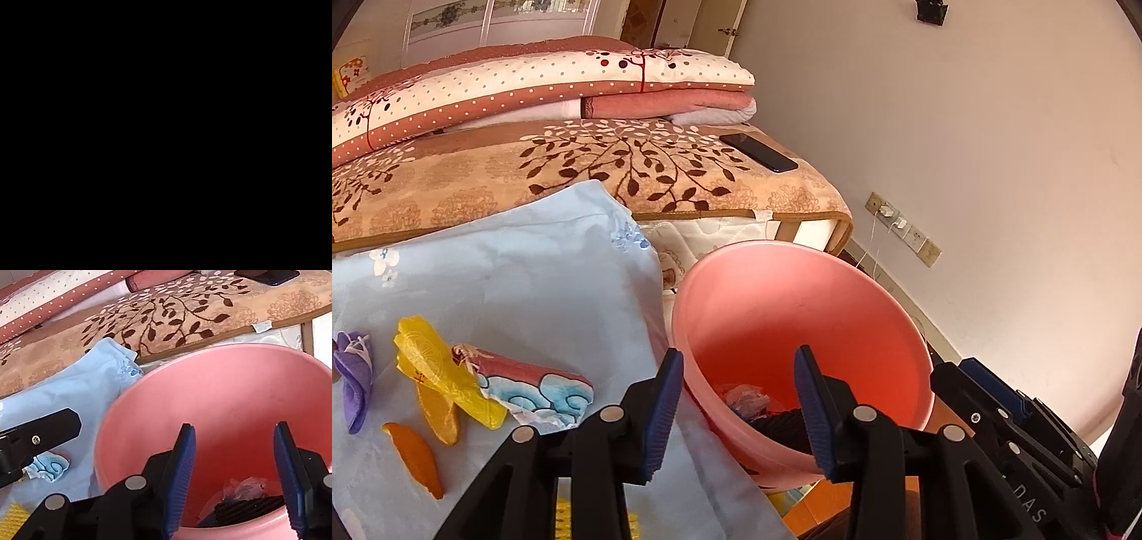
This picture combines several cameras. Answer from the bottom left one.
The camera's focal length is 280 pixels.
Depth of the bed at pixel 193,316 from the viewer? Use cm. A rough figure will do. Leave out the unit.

48

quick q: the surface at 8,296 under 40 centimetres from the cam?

No

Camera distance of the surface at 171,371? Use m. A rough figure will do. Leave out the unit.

0.31

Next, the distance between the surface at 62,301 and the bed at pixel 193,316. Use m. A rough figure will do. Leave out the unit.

0.41

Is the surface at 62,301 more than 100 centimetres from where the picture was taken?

No

